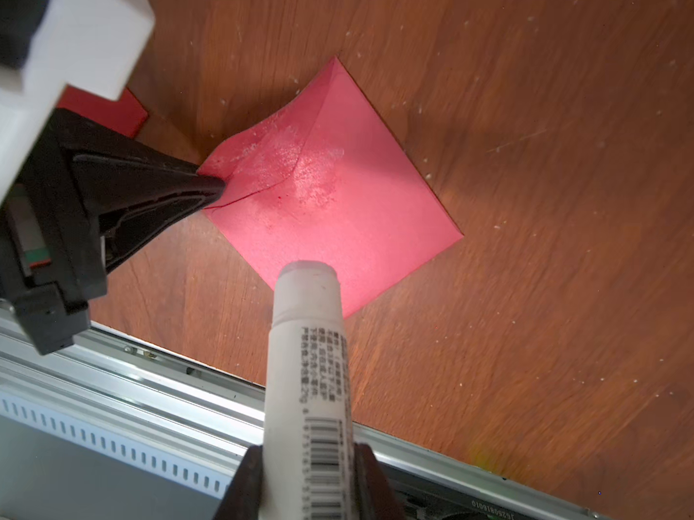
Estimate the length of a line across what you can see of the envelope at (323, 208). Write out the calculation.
Actual span ≈ 11.2 cm
Edges: (261, 121), (382, 292)
Span in pixels = √((382 − 261)² + (292 − 121)²) = 209 px
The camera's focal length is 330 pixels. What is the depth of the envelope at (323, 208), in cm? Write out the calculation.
Depth = focal length × actual span / span in pixels = 330 × 11.2 / 209 = 17.7 cm
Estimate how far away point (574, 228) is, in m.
0.163
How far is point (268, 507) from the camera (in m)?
0.072
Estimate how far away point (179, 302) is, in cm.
23.2
